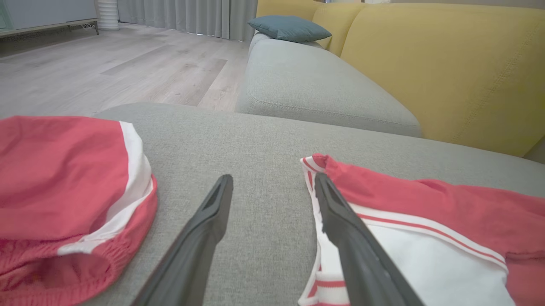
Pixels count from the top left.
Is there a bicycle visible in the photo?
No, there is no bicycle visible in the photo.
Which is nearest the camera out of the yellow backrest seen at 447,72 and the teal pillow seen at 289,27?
The yellow backrest
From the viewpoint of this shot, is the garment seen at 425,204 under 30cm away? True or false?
True
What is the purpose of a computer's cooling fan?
A cooling fan moves air through the computer to carry heat away from its components.
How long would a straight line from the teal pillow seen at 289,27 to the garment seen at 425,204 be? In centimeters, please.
158.7cm
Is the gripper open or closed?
It is open.
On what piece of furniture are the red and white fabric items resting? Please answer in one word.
Sofa
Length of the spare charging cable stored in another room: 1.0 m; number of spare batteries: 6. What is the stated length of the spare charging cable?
The spare charging cable is stated to be 1.0 m long.
